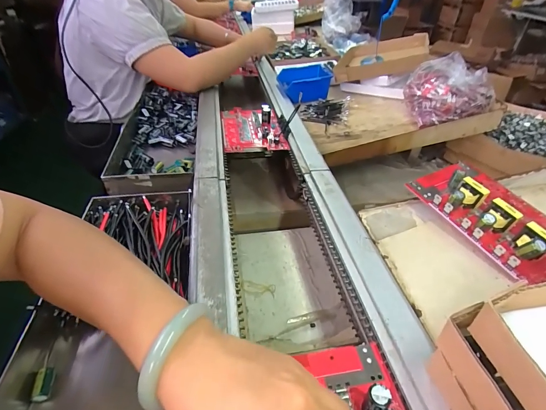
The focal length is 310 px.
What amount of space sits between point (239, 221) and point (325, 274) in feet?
0.67

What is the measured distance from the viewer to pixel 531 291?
0.21 m

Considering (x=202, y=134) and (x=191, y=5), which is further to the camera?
(x=191, y=5)

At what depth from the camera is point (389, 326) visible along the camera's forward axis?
30.9cm

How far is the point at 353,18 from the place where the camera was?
121.2 centimetres

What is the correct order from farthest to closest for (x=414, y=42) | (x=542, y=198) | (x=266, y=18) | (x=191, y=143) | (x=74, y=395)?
(x=266, y=18) → (x=414, y=42) → (x=191, y=143) → (x=542, y=198) → (x=74, y=395)

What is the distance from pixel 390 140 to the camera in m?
0.64

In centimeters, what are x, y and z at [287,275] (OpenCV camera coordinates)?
(2.4, 11.4, 50.0)

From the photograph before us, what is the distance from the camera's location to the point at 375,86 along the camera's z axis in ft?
2.69

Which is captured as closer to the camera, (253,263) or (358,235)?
(358,235)

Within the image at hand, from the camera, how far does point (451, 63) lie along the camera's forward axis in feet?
2.12

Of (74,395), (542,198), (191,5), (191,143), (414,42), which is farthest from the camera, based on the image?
(191,5)

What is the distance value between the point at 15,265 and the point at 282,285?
329mm

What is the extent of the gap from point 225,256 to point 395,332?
20.3cm

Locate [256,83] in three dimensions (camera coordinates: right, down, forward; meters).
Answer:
(-0.058, -0.413, 1.057)

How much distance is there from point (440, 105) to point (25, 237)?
2.357 feet

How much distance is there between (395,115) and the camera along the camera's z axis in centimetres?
72.2

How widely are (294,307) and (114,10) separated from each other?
82.5 centimetres

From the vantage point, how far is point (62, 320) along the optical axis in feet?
1.20

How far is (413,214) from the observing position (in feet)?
1.47

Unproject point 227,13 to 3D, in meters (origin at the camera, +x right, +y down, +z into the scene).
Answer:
(-0.282, -1.195, 1.936)

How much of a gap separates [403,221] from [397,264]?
0.260ft

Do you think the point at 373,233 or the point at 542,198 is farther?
the point at 542,198
